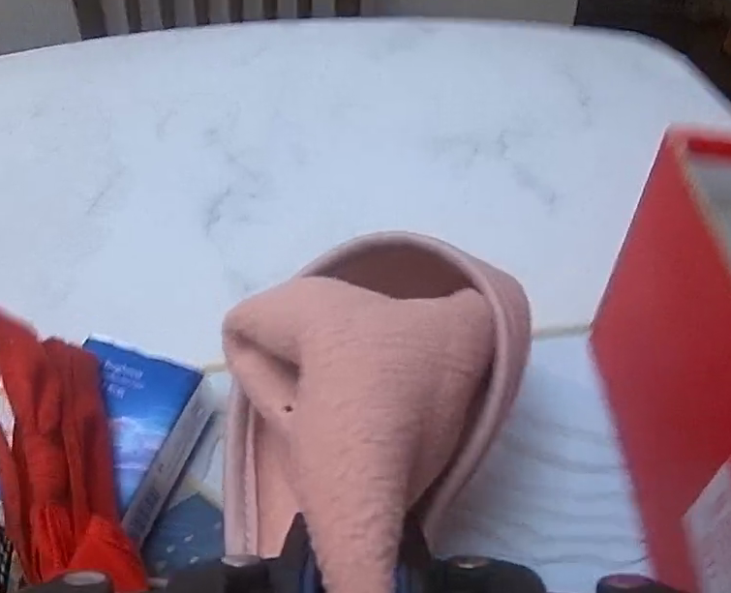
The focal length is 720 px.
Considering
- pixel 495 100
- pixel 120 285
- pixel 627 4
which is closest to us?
pixel 120 285

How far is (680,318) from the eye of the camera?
213 mm

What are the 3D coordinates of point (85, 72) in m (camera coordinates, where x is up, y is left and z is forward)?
(0.151, 0.183, 0.439)

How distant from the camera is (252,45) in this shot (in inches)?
18.05

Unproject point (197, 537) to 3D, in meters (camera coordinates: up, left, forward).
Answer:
(-0.080, 0.057, 0.228)

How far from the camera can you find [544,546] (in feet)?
0.774

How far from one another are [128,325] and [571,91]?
0.306m

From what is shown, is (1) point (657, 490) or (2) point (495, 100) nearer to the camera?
(1) point (657, 490)

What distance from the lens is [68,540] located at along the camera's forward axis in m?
0.157

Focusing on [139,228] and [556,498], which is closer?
[556,498]

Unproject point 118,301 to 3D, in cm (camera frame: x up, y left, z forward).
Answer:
(-0.1, 10.8, 30.6)

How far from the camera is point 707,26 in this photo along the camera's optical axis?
2.230 metres

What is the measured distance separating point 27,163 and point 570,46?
0.365m

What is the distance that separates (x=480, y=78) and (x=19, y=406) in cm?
35.7

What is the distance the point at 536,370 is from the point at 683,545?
0.102 metres

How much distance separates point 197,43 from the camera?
46.1cm

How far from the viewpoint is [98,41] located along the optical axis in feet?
1.533

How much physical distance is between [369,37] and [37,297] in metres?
0.282

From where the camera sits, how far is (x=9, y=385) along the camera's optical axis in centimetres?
16.6

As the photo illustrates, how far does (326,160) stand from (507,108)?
11.9 cm

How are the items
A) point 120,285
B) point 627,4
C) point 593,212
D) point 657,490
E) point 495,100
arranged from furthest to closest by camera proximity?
1. point 627,4
2. point 495,100
3. point 593,212
4. point 120,285
5. point 657,490

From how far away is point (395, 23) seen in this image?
486 millimetres

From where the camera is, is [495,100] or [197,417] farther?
[495,100]
